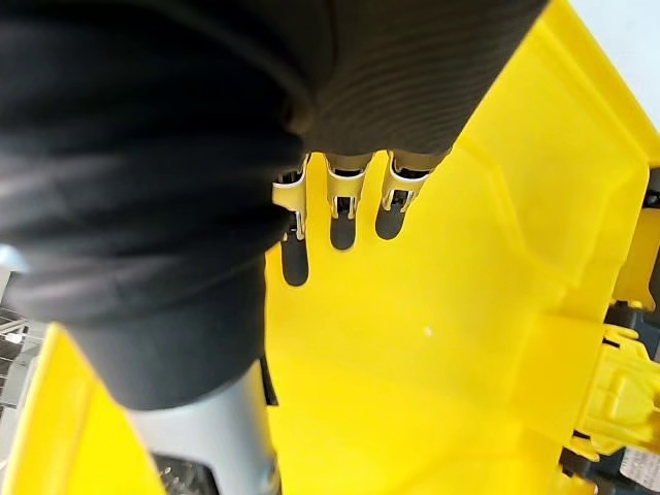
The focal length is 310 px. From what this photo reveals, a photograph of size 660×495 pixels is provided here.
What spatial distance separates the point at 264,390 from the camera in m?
0.07

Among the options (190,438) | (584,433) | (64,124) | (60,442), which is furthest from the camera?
(584,433)

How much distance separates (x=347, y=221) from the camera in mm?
155

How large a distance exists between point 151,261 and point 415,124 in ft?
0.21

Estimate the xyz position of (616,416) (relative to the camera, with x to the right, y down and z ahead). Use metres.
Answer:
(0.206, 0.110, 0.214)

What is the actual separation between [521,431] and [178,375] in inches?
11.51

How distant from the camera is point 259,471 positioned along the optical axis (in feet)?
0.22

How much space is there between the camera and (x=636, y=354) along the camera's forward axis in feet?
0.71

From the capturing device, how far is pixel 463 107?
0.07 metres

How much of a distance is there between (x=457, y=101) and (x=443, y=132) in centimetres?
1.2

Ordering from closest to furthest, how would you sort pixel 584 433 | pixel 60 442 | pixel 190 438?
pixel 190 438 < pixel 60 442 < pixel 584 433

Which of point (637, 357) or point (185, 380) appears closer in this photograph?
point (185, 380)

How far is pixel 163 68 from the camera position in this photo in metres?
0.04

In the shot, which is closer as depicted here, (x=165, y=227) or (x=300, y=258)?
(x=165, y=227)

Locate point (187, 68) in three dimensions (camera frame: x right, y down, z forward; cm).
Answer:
(-1.7, -2.4, 4.0)

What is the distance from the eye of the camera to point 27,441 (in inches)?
4.23

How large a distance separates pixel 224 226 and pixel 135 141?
0.055 ft

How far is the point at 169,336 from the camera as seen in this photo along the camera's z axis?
5.2 centimetres

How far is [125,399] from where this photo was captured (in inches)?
2.19

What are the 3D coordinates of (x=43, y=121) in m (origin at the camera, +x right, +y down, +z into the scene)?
(-0.032, -0.016, 0.036)

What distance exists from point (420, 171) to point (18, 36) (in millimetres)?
111

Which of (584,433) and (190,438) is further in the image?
(584,433)

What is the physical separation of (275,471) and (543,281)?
0.26 metres
